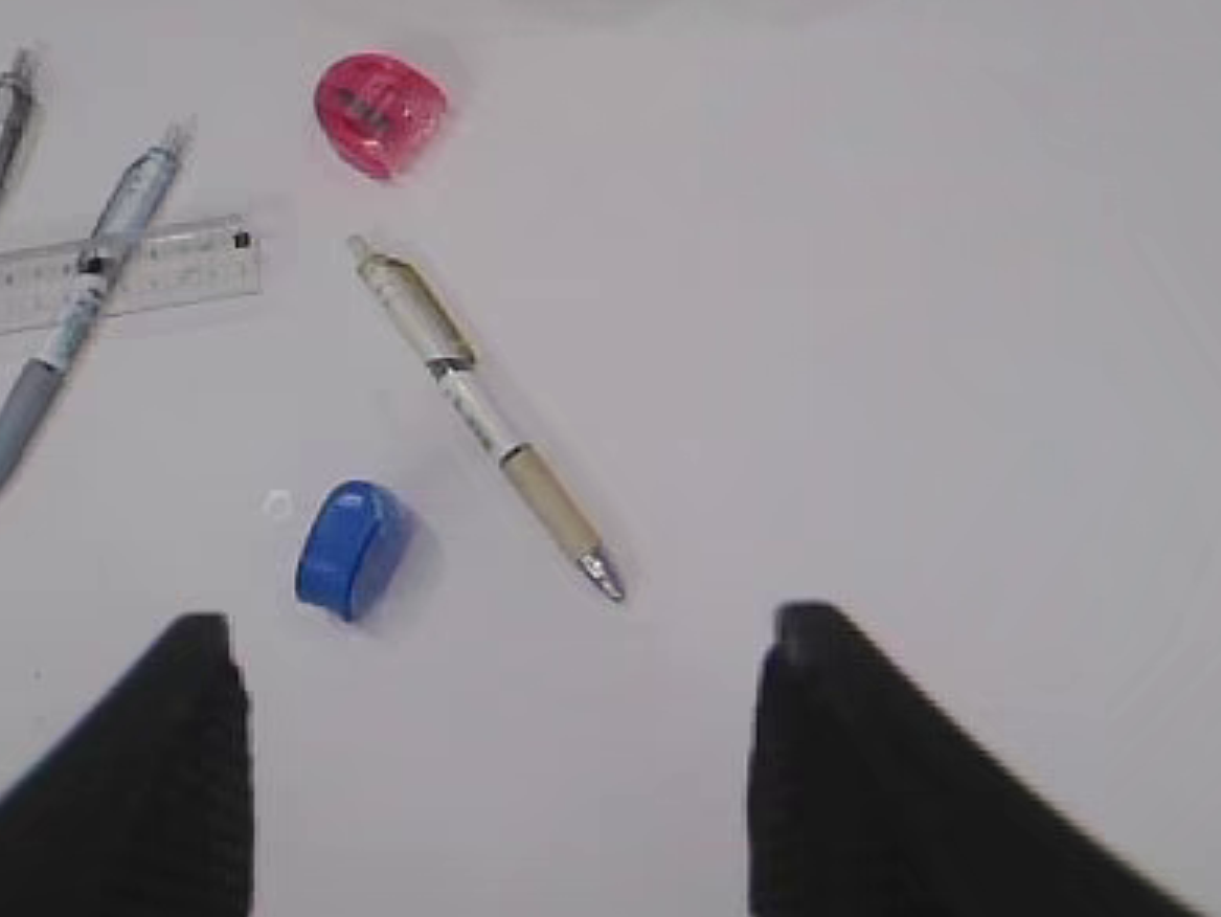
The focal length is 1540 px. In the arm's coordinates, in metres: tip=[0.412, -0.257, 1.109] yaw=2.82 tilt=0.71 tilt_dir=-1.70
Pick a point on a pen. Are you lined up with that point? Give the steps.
Pen: at (393, 281)
Where the gripper would land if lowered vertically: (669, 729)
Error right in the image ≈ -0.083 m
Error up in the image ≈ 0.141 m
Image right, in the arm's axes = (cos(yaw), sin(yaw)) = (cos(2.82), sin(2.82)) = (-0.949, 0.316)
Image up, in the arm's axes = (-sin(yaw), cos(yaw)) = (-0.316, -0.949)
Move = error right × image right + error up × image up = -0.083 × (-0.949, 0.316) + 0.141 × (-0.316, -0.949) = (0.034, -0.160) m
Target = tip + move = (0.412, -0.257) + (0.034, -0.160) = (0.446, -0.417) m
Distance to move = √(0.034² + (-0.160)²) = 0.164 m
Lined up (within 0.02 m)? 0.164 ≥ 0.02, so no
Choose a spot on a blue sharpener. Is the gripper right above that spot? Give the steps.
Blue sharpener: at (359, 532)
Where the gripper would land if lowered vertically: (669, 729)
Error right in the image ≈ -0.085 m
Error up in the image ≈ 0.055 m
Image right, in the arm's axes = (cos(yaw), sin(yaw)) = (cos(2.82), sin(2.82)) = (-0.949, 0.316)
Image up, in the arm's axes = (-sin(yaw), cos(yaw)) = (-0.316, -0.949)
Move = error right × image right + error up × image up = -0.085 × (-0.949, 0.316) + 0.055 × (-0.316, -0.949) = (0.063, -0.079) m
Target = tip + move = (0.412, -0.257) + (0.063, -0.079) = (0.475, -0.336) m
Distance to move = √(0.063² + (-0.079)²) = 0.101 m
Lined up (within 0.02 m)? 0.101 ≥ 0.02, so no
